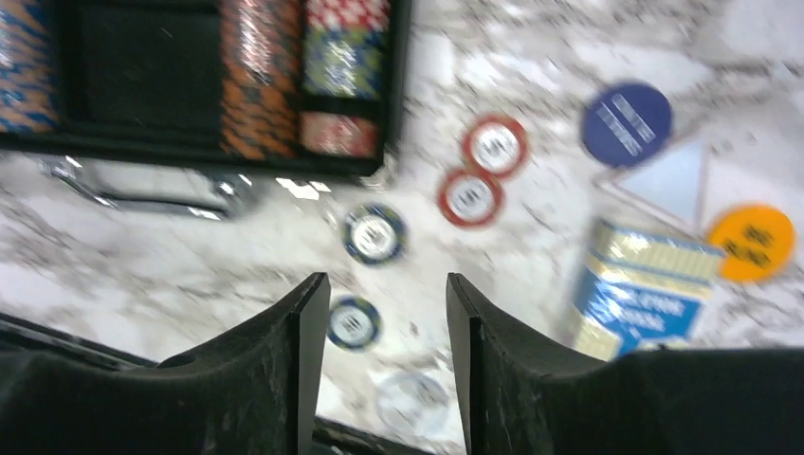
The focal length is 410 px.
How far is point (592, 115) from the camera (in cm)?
23.3
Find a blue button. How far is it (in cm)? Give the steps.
Pixel: (629, 116)
Endpoints: (608, 90), (646, 159)
Apparent size = sqrt((646 - 608)^2 + (159 - 90)^2) = 79 px
Actual size ≈ 4.5 cm
Depth = focal length * actual size / apparent size = 410 * 4.5 / 79 = 23.4 cm
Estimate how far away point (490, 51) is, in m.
0.233
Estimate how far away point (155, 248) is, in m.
0.282
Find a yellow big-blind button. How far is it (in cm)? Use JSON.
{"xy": [752, 232], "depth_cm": 24.4}
